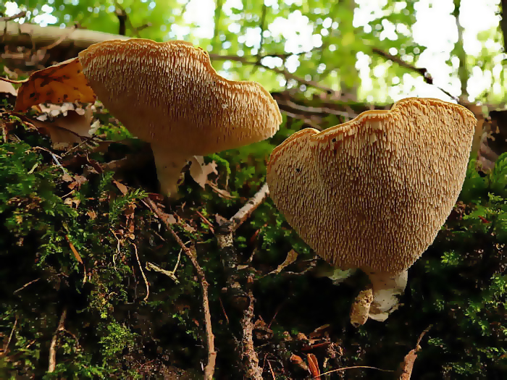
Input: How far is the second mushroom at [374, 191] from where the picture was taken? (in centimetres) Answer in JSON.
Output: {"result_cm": 12.9}
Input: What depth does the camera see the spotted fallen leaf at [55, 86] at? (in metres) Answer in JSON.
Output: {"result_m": 0.178}
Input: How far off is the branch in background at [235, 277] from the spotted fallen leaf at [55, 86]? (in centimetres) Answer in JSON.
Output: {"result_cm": 12.5}
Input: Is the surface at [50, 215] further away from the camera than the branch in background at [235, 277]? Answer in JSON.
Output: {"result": false}
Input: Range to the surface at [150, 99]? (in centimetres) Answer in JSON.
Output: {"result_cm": 15.4}
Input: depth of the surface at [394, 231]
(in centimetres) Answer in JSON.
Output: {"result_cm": 13.7}
